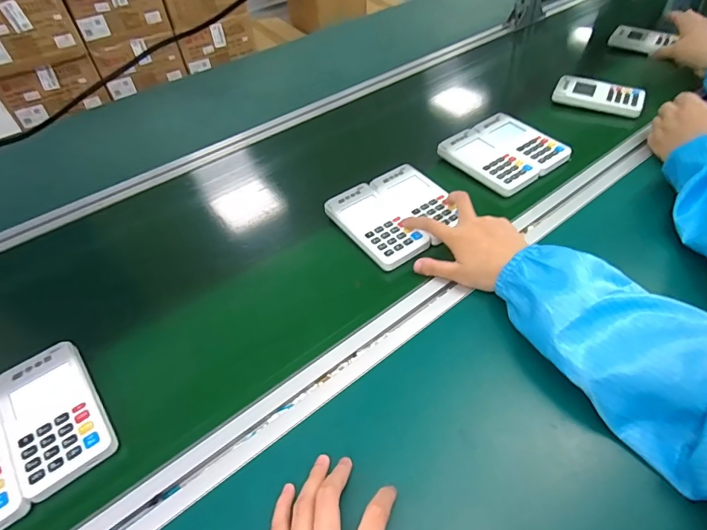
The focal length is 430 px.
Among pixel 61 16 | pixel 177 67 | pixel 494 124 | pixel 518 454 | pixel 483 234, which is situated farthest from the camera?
pixel 177 67

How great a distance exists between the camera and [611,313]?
1.142ft

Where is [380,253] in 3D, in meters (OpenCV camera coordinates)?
(0.033, -0.013, 0.490)

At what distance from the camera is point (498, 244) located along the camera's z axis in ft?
1.435

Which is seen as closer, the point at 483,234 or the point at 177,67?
the point at 483,234

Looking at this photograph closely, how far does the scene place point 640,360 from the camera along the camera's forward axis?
0.324 meters

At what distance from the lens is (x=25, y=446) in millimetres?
371

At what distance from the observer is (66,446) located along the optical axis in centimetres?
36.8

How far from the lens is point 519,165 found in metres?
0.577

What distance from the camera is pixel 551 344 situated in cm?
36.1

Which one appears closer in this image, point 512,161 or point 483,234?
point 483,234

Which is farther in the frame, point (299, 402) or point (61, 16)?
point (61, 16)

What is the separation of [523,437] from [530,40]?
927mm

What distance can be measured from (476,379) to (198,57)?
1.627 m

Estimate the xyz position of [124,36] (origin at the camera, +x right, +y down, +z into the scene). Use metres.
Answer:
(-0.760, -0.762, 1.469)

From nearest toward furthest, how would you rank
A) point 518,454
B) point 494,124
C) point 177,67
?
1. point 518,454
2. point 494,124
3. point 177,67

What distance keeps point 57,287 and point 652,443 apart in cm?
233.8

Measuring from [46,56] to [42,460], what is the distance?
145.1 cm

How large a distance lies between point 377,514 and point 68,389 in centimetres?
30.7

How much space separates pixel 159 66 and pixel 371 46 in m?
0.754

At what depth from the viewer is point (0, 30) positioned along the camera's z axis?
127.2cm

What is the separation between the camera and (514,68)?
3.375 feet

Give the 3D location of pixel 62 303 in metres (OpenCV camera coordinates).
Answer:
(-1.370, 0.183, 2.080)
